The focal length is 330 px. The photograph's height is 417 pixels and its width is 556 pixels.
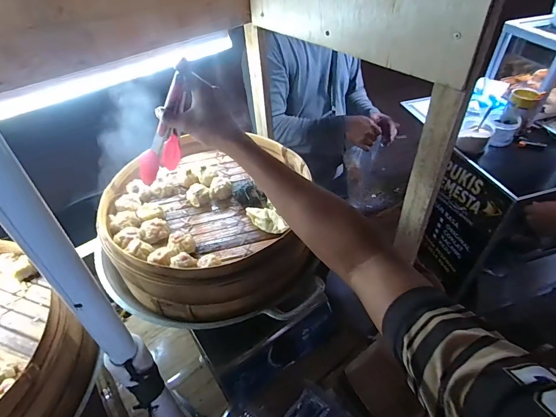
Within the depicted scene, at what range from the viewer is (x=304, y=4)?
22.39 inches

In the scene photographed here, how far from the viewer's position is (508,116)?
1.265m

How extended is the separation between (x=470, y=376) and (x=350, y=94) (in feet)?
4.065

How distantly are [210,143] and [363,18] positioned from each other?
288 millimetres

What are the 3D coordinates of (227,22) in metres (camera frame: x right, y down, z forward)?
(-0.101, -0.371, 0.665)

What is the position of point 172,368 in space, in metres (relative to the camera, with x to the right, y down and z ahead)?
(-0.250, 0.381, 0.793)

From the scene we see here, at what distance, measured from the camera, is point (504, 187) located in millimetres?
1073

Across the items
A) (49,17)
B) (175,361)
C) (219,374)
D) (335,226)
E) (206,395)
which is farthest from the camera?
(175,361)

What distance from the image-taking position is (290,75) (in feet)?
3.475

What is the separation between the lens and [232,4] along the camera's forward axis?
0.658m

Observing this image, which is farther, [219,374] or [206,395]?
[206,395]

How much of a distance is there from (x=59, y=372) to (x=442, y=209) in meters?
1.362

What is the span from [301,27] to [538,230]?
3.228ft

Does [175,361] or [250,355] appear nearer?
[250,355]

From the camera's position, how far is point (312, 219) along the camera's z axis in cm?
43.5

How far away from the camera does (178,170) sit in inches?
27.63

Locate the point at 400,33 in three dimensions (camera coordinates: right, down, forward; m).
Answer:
(0.166, -0.236, 0.451)

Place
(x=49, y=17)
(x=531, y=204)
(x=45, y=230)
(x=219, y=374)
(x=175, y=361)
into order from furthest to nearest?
(x=531, y=204) > (x=175, y=361) > (x=219, y=374) > (x=49, y=17) > (x=45, y=230)

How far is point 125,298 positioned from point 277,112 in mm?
724

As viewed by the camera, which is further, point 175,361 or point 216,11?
point 175,361

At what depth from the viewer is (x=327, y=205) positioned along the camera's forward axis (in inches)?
16.85

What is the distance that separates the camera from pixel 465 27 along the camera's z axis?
0.382 metres

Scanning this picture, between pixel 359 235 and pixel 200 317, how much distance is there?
0.298 meters
